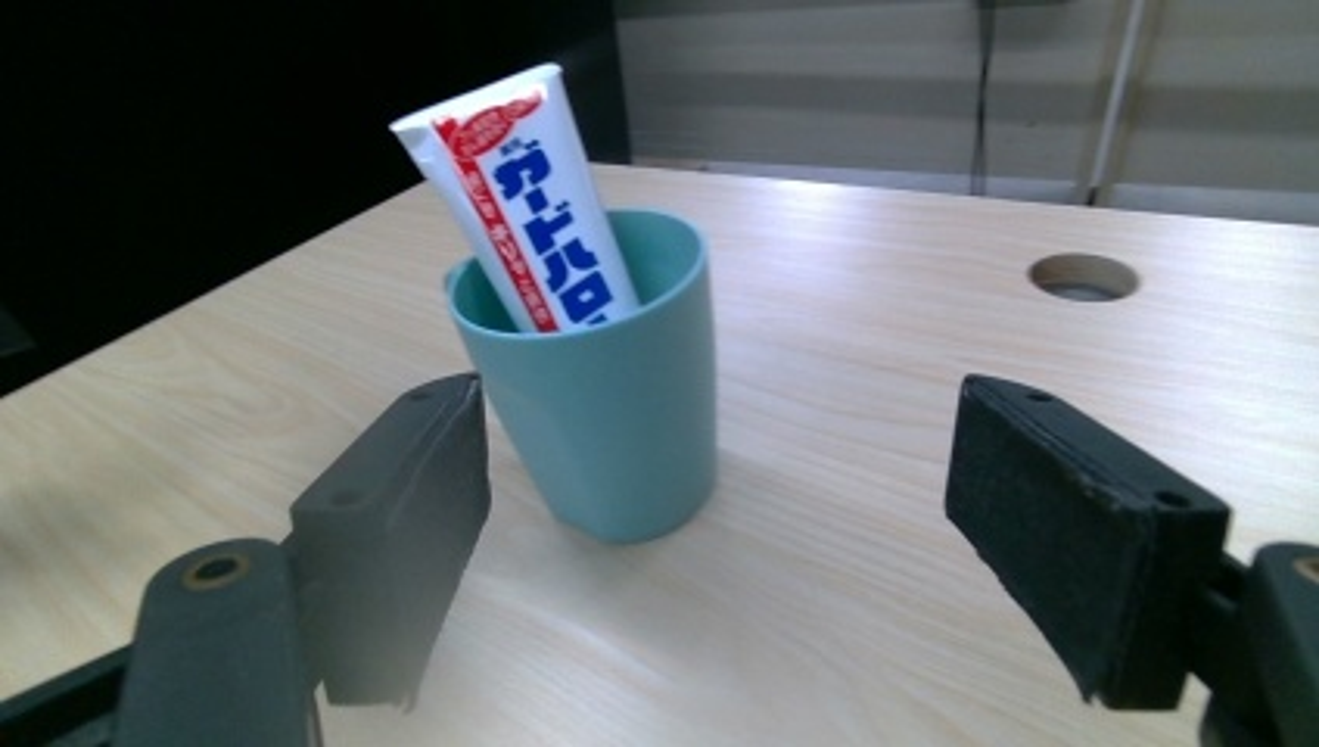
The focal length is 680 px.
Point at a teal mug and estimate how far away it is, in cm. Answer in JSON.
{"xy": [601, 390], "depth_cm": 20.2}
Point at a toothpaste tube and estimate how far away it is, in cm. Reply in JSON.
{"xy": [493, 144], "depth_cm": 22.5}
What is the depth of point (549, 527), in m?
0.267
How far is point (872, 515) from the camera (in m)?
0.246
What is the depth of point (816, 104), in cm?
148.5
